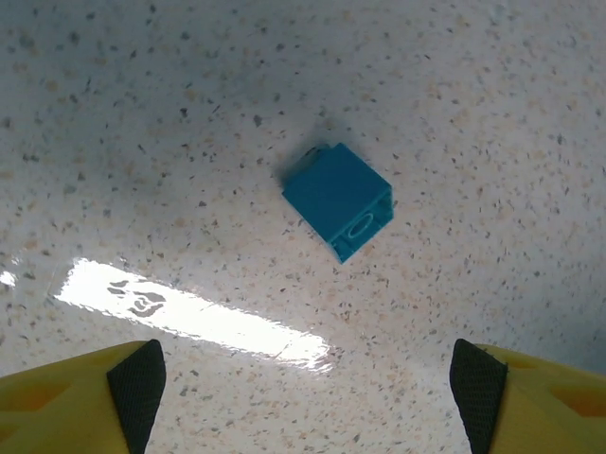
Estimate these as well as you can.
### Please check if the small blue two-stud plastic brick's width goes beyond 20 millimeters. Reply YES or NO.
YES

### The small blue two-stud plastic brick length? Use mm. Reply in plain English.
End to end, the small blue two-stud plastic brick spans about 45 millimeters.

